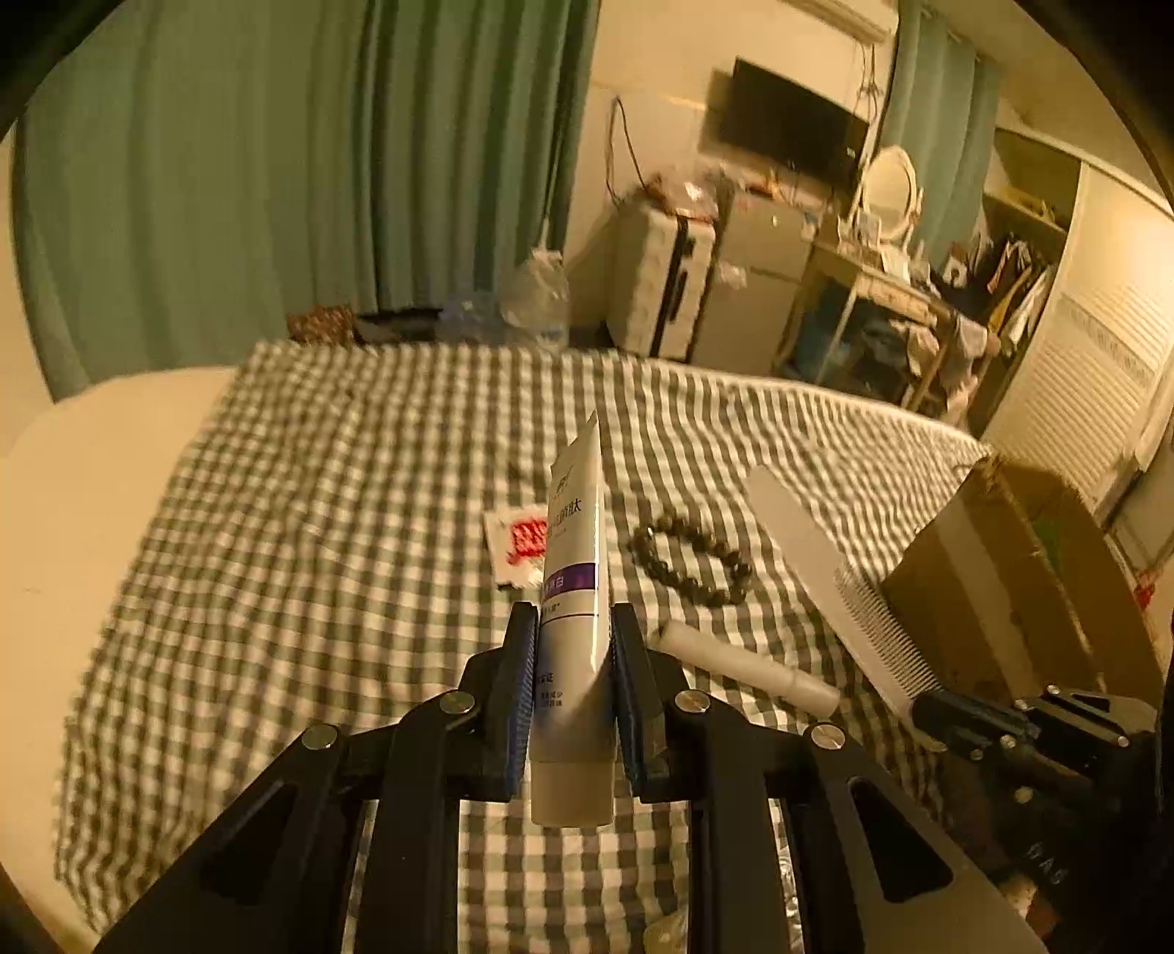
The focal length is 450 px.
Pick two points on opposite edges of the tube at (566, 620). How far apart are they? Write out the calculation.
Actual size ≈ 1.7 cm
Edges: (540, 620), (609, 620)
Apparent size = 609 - 540 = 69 px
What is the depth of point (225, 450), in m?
0.301
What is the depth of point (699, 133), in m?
1.359
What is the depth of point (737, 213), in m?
1.313
